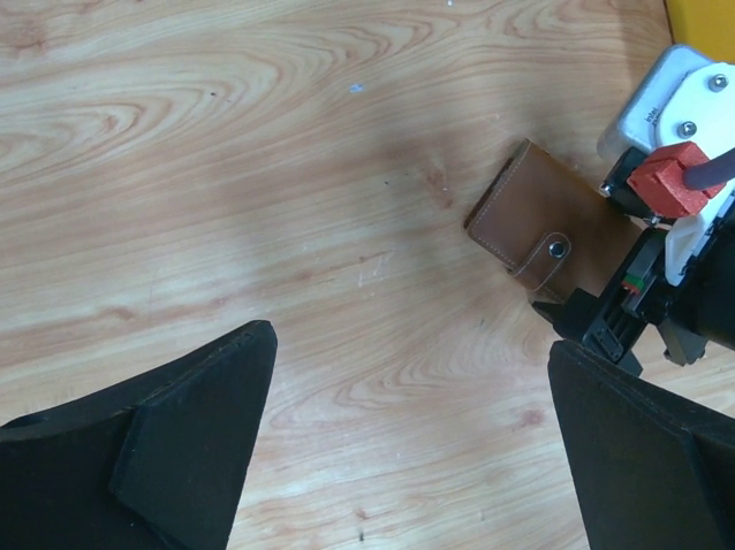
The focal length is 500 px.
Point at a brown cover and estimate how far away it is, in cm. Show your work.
Position in the image: (540, 209)
Edge pixels: (516, 279), (585, 183)
Span in the image = sqrt((585 - 516)^2 + (279 - 183)^2) = 118 px
Actual span ≈ 7.6 cm
Distance = focal length * actual span / span in the image = 500 * 7.6 / 118 = 32.2 cm
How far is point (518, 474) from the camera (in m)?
0.339
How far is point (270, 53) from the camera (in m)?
0.302
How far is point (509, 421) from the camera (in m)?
0.336
